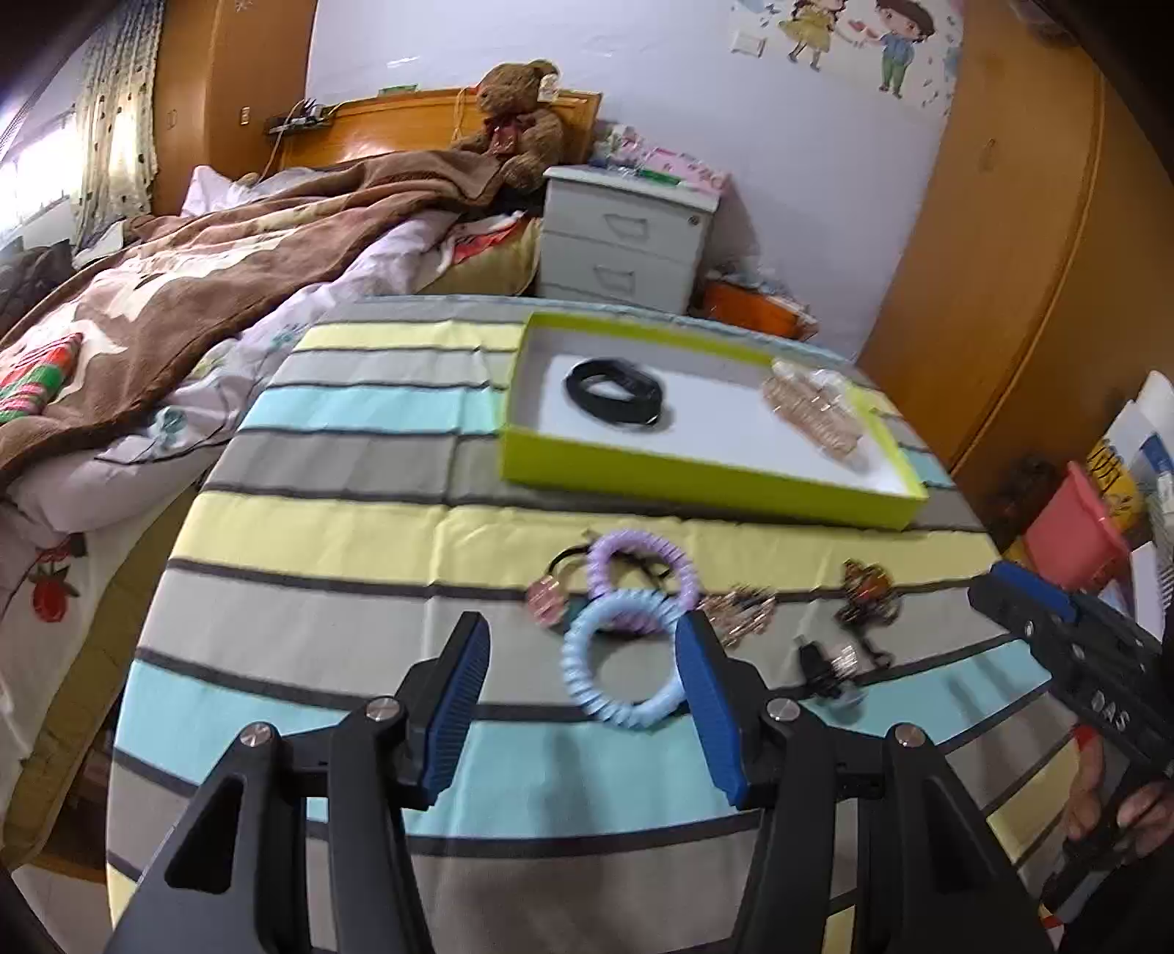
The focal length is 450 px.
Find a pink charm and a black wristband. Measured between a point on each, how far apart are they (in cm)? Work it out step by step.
Pink charm: pixel (544, 594), depth ≈ 18.3 cm
Black wristband: pixel (642, 409), depth ≈ 27.0 cm
Difference in the image plane ≈ 10.9 cm
Depth difference = 27.0 - 18.3 = 8.7 cm
Distance = sqrt(difference in the image plane^2 + depth difference^2) = sqrt(10.9^2 + 8.7^2) = 13.9 cm
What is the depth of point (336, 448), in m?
0.230
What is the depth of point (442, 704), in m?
0.080
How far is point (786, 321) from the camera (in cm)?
114.3
